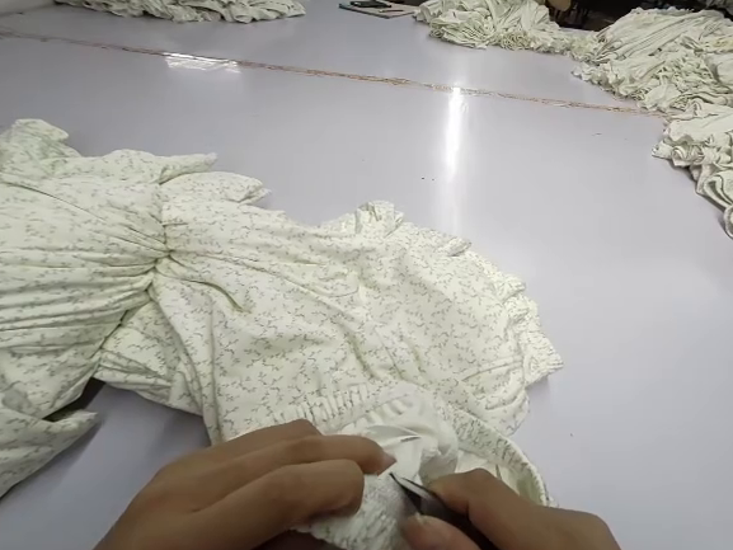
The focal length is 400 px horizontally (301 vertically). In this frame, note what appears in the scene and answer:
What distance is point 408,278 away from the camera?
352 millimetres

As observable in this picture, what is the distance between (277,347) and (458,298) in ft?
0.462

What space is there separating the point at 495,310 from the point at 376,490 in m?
0.193

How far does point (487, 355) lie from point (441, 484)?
151 mm

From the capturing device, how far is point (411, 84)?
2.888ft

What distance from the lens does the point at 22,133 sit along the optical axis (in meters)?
0.550

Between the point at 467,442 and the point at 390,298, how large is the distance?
14.8 centimetres

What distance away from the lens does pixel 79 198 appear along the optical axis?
31.8 cm

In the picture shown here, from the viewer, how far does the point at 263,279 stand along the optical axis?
1.113 ft

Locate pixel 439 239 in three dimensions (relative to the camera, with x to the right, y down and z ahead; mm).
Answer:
(83, -53, 435)

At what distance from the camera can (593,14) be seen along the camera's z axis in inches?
139.58

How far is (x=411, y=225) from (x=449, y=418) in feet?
0.861

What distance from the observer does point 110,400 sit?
0.400 meters

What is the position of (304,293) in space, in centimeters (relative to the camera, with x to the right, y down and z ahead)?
(-4.4, 1.7, 33.1)

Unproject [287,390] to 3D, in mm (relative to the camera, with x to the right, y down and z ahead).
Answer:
(-47, 98, 299)

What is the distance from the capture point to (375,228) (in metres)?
0.432

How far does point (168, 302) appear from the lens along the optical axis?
35.2cm
